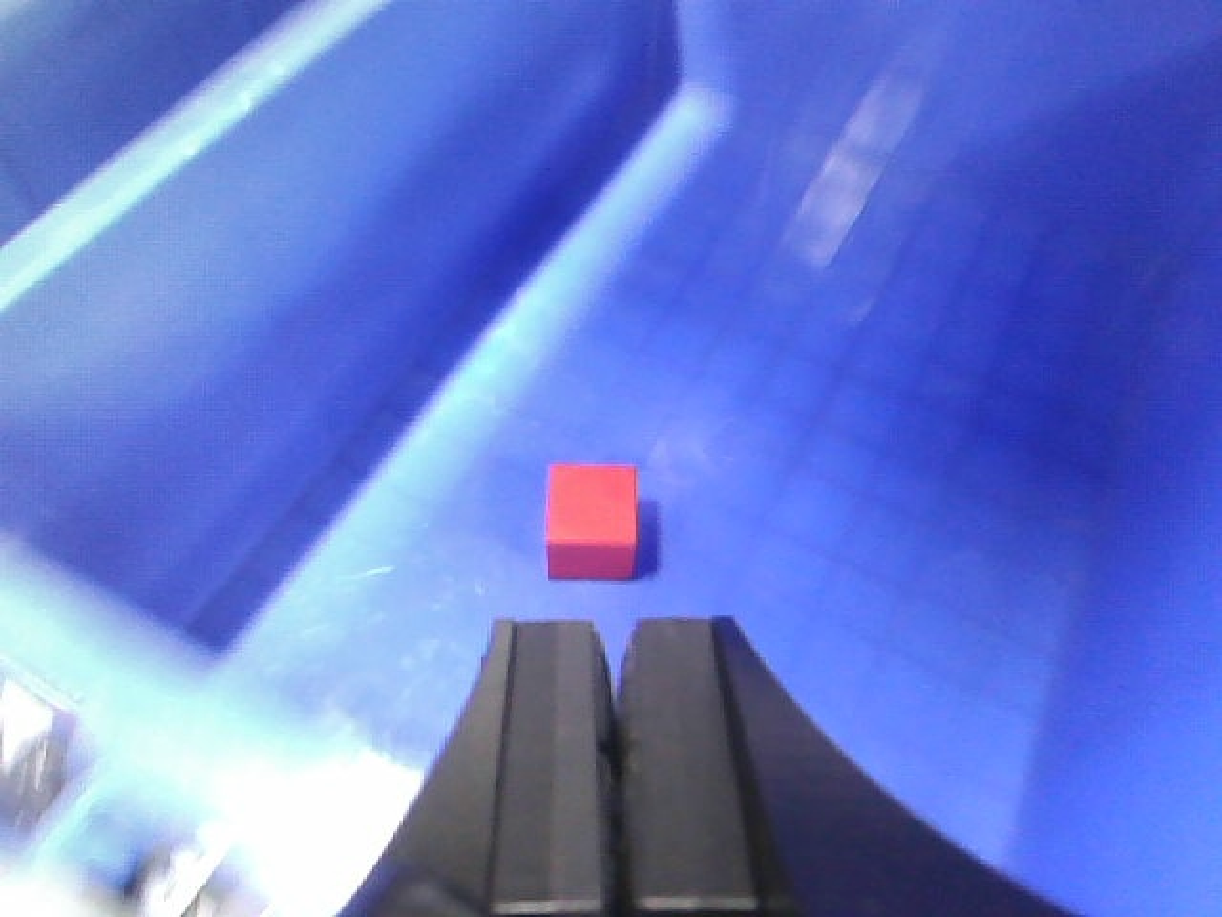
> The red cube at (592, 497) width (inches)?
1.4in
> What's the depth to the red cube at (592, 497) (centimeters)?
37.5cm
